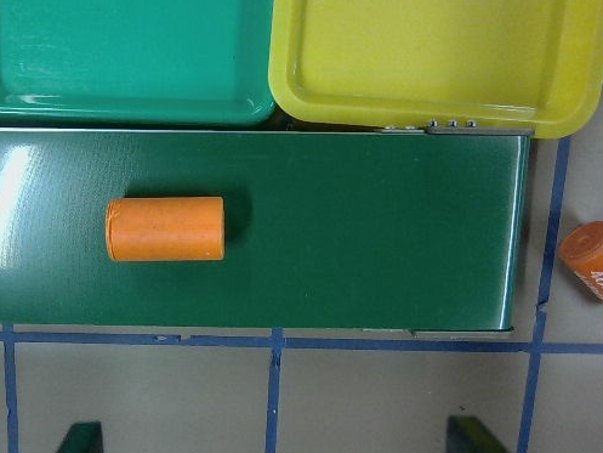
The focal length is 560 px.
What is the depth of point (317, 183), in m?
0.417
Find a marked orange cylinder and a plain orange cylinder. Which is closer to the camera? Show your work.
Marked orange cylinder: at (586, 252), depth: about 47.1 cm
Plain orange cylinder: at (147, 228), depth: about 38.5 cm
Comparison: 38.5 < 47.1
Answer: plain orange cylinder
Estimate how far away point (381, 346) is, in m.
0.513
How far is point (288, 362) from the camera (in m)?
0.516
